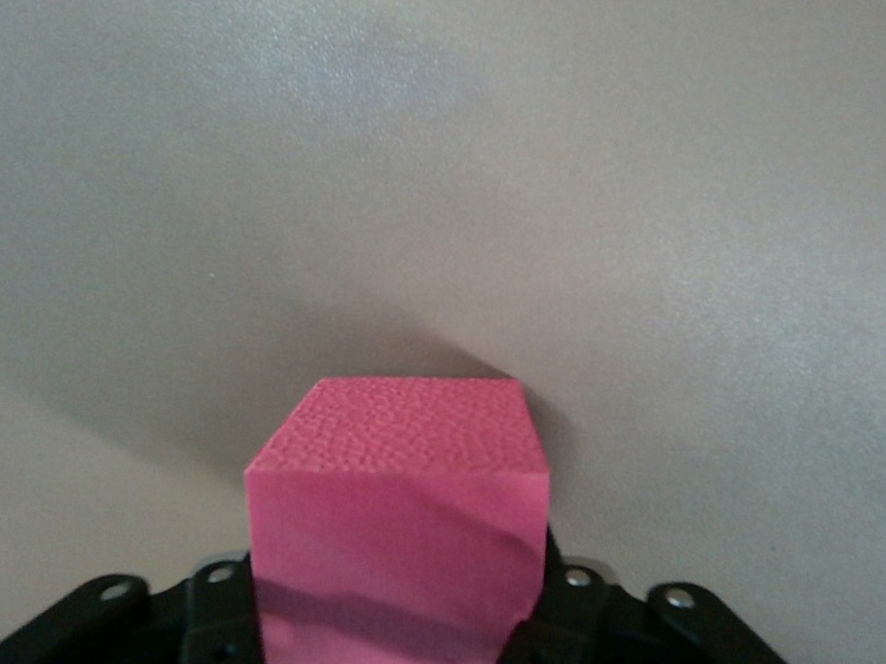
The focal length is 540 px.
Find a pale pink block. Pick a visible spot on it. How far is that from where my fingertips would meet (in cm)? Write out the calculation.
Where the fingertips would meet: pixel (413, 540), depth: about 16.4 cm
Pale pink block: pixel (398, 490), depth: about 10.4 cm
Ahead = object depth - fingertip depth = 10.4 - 16.4 = -6.0 cm
Right of the fingertips: about 0.1 cm
Down from the fingertips: about -3.3 cm
Total distance = sqrt(ahead^2 + right^2 + down^2) = sqrt((-6.0)^2 + 0.1^2 + (-3.3)^2) = 6.8 cm
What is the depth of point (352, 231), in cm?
15.7
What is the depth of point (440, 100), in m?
0.147
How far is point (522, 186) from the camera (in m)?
0.149
